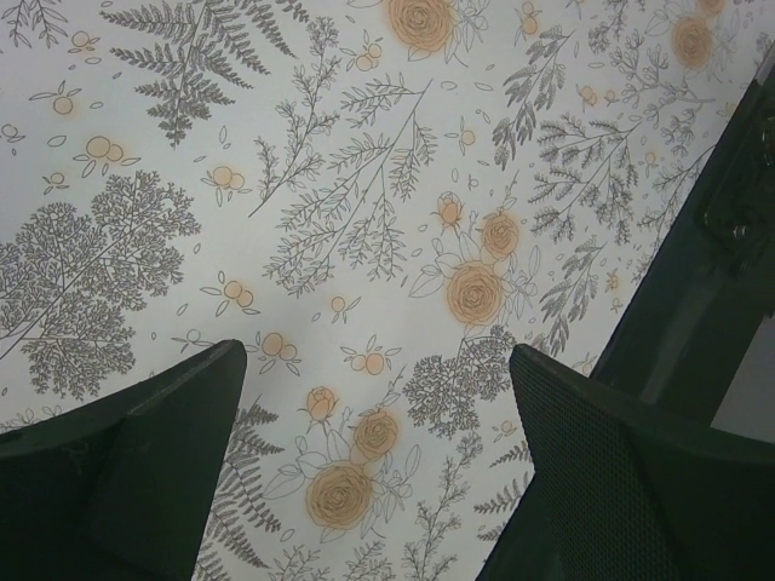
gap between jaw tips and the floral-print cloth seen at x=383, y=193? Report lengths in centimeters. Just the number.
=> 15.2
